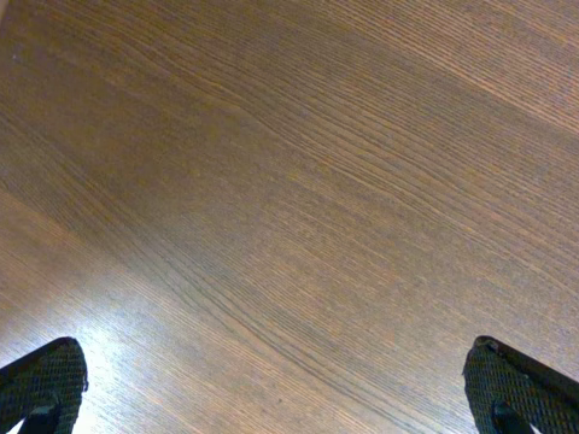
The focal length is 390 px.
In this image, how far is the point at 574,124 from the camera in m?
0.29

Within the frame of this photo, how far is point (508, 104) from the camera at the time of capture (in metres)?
0.30

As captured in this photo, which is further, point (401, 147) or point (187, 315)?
point (187, 315)

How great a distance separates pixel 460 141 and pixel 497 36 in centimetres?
8.3

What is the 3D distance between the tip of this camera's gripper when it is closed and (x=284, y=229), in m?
0.24

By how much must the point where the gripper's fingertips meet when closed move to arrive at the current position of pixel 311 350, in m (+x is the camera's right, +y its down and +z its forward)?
(0.022, 0.081, 0.242)

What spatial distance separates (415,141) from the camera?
0.32 metres

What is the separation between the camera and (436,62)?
31.0cm

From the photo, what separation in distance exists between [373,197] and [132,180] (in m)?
0.22

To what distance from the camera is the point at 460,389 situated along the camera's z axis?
0.32 metres

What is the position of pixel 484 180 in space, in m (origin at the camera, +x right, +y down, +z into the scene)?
(0.152, -0.029, 0.307)

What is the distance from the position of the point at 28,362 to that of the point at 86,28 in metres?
0.38

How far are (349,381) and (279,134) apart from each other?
219mm

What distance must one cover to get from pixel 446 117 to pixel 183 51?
9.12 inches

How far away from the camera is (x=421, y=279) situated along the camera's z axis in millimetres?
319

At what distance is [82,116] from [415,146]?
12.02 inches

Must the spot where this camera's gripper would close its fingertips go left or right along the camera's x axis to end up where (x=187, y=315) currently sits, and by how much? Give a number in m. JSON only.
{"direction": "left", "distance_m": 0.090}

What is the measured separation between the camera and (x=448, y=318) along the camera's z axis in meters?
0.32

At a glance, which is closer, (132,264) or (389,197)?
(389,197)

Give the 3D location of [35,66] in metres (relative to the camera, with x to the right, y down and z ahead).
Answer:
(-0.249, -0.147, 0.375)

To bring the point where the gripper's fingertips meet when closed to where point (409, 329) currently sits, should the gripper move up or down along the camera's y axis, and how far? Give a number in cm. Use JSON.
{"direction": "down", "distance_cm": 5.8}

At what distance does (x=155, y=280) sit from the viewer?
1.184 feet

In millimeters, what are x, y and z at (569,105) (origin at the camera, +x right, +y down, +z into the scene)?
(209, -83, 295)

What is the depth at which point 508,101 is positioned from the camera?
30.2 cm
